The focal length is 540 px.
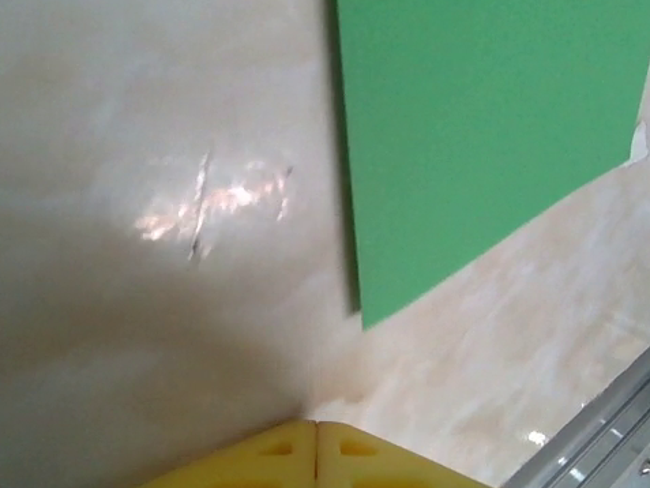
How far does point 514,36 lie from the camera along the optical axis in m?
0.10

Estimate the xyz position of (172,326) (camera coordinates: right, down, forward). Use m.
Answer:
(-0.020, 0.011, 0.070)

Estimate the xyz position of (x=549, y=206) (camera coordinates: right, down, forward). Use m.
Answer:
(0.052, -0.009, 0.125)

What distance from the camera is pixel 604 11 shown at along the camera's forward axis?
4.39 inches

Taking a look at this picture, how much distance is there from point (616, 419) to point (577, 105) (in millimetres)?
166

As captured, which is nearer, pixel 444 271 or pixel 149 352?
pixel 149 352

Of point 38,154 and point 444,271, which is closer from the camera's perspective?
point 38,154

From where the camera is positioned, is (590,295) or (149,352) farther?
(590,295)

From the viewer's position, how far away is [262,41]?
64 mm

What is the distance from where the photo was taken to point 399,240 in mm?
94

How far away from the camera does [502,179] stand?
108 mm

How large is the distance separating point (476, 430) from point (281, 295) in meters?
0.09

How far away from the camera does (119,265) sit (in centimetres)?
6.2

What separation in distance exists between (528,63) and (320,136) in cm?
5.0

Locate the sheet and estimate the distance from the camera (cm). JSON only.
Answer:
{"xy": [484, 100], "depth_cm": 9.6}

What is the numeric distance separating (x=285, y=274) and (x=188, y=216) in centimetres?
1.9

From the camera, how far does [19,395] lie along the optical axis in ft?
0.20

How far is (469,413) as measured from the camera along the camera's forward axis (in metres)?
0.14
